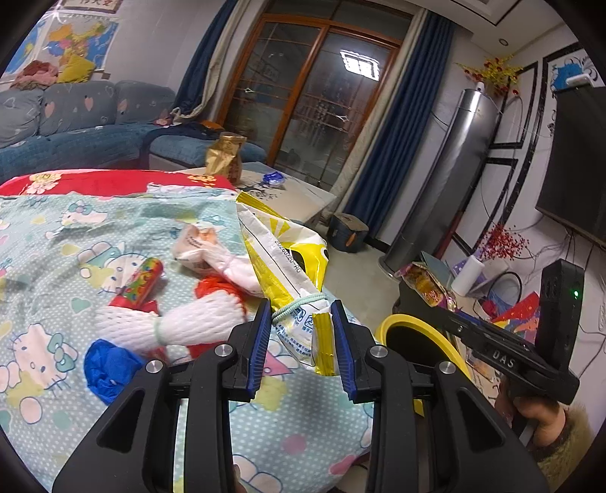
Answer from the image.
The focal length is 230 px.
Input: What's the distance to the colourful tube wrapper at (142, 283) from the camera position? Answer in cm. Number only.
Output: 20.7
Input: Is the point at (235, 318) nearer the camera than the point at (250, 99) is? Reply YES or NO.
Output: YES
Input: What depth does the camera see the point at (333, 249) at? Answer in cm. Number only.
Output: 187.5
